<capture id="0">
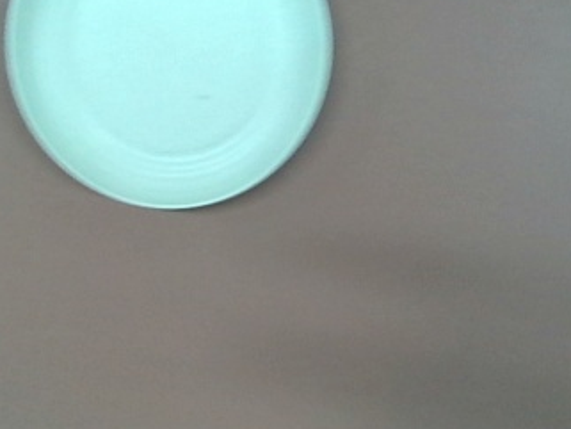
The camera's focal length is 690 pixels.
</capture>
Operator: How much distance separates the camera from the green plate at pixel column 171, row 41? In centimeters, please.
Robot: The depth is 50.1 cm.
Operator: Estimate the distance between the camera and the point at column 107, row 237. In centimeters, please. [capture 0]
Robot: I'd say 53.6 cm.
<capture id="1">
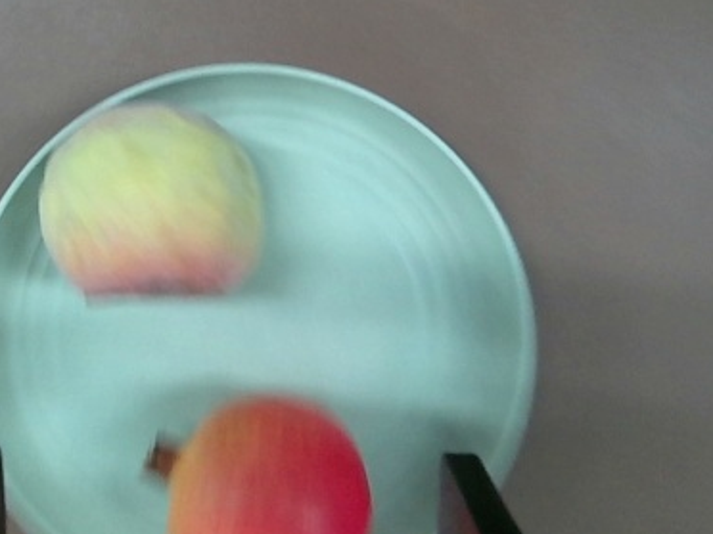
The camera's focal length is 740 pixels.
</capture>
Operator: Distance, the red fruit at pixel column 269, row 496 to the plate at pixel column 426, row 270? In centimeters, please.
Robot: roughly 11.7 cm
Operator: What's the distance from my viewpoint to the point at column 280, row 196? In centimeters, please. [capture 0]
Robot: 53.7 cm from the camera.
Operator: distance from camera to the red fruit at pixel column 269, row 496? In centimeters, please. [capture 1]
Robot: Looks like 25.6 cm.
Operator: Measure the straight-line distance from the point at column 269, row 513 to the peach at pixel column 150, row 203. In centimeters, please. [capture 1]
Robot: 11.1 cm or so.
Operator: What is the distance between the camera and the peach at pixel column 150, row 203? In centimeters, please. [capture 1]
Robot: 23.6 cm.
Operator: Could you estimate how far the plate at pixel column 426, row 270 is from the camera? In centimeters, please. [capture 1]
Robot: I'd say 32.2 cm.
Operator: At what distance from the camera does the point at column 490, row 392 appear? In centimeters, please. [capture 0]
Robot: Its depth is about 58.3 cm.
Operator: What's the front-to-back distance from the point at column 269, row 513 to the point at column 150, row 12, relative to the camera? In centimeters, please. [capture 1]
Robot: Estimated 4.5 cm.
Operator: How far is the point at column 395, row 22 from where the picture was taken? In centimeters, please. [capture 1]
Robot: That's 31.1 cm.
